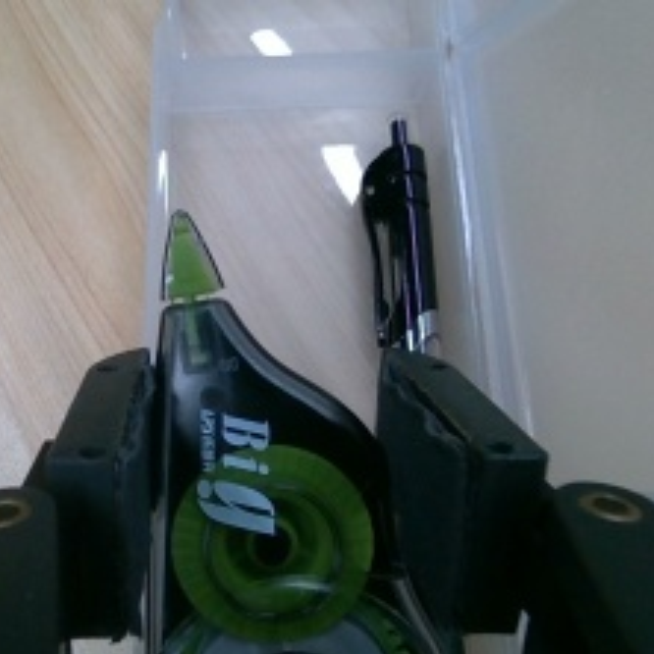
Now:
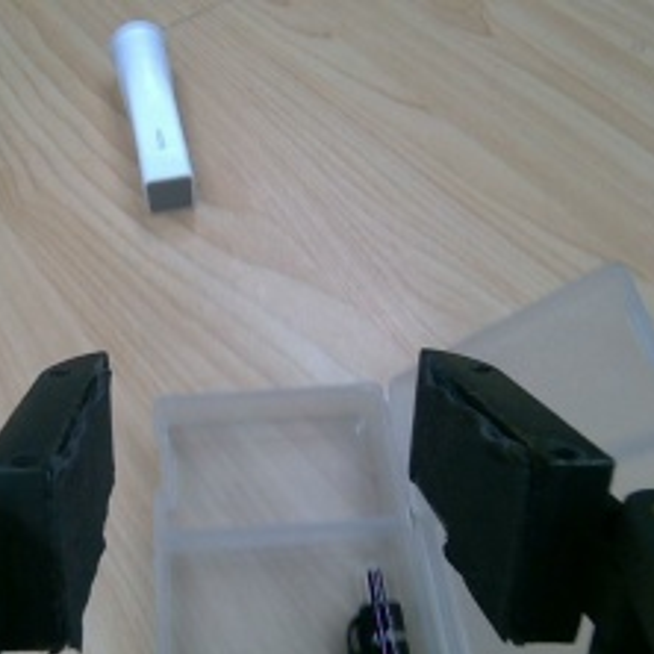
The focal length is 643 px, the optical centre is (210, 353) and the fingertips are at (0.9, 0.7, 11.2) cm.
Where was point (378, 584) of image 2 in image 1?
[402, 133]
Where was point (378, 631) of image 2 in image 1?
[397, 173]
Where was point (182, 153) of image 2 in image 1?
out of view
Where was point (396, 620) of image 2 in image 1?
[417, 162]
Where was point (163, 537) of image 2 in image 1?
[160, 91]
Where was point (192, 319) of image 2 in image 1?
out of view
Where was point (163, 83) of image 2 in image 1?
out of view
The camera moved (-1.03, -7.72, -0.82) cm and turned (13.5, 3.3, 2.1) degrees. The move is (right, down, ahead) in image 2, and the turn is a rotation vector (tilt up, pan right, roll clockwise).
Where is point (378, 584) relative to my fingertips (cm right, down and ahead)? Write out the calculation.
In image 1: (402, 133)
Lens distortion: small
With the camera's turn undone = (402, 133) rotated by (-13.5, -3.3, -2.1) degrees = (349, 289)
Shift in y = 289 - 584 = -295 px
Pixels from centre = 289 - 353 = -64 px
Depth = (focal length * move down - pixels from centre * move ahead) / shift = (643 * (-7.72) - (-64) * (-0.82)) / (-295) = (-4963.96 - 52.48) / (-295) = -5016.44 / (-295) = 17.0 cm
Right of the camera = (x - centre x) * depth / focal length = (378 - 210) * 17.0 / 643 = 4.4 cm
Down from the camera = (y - centre y) * depth / focal length = (584 - 353) * 17.0 / 643 = 6.1 cm
From the fingertips = (right, down, depth) - fingertips = (4.4, 6.1, 17.0) - (0.9, 0.7, 11.2) = (3.5, 5.4, 5.8) cm
Between the fingers? no
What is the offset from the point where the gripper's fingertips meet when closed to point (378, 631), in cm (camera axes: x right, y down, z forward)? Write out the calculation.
In image 1: (397, 173)
Lens distortion: small
With the camera's turn undone = (397, 173) rotated by (-13.5, -3.3, -2.1) degrees = (348, 325)
Shift in y = 325 - 631 = -306 px
Pixels from centre = 325 - 353 = -28 px
Depth = (focal length * move down - pixels from centre * move ahead) / shift = (643 * (-7.72) - (-28) * (-0.82)) / (-306) = (-4963.96 - 22.96) / (-306) = -4986.92 / (-306) = 16.3 cm
Right of the camera = (x - centre x) * depth / focal length = (378 - 210) * 16.3 / 643 = 4.3 cm
Down from the camera = (y - centre y) * depth / focal length = (631 - 353) * 16.3 / 643 = 7.0 cm
From the fingertips = (right, down, depth) - fingertips = (4.3, 7.0, 16.3) - (0.9, 0.7, 11.2) = (3.4, 6.3, 5.1) cm
Between the fingers? no
